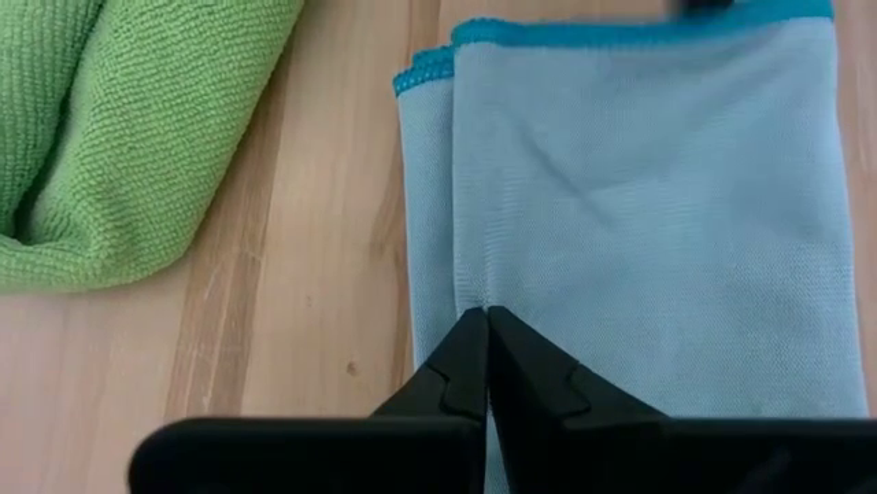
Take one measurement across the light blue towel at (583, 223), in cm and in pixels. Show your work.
Physical size ≈ 11.3 cm
Edge pixels: (408, 235), (847, 206)
Size in pixels = √((847 − 408)² + (235 − 206)²) = 440 px
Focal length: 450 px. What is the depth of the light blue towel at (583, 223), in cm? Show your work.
Distance = focal length × physical size / size in pixels = 450 × 11.3 / 440 = 11.6 cm
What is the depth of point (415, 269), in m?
0.123
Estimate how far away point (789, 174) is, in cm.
11.4
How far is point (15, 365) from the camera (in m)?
0.144
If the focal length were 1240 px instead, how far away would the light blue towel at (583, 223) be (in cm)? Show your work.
Distance = focal length × physical size / size in pixels = 1240 × 11.3 / 440 = 31.8 cm
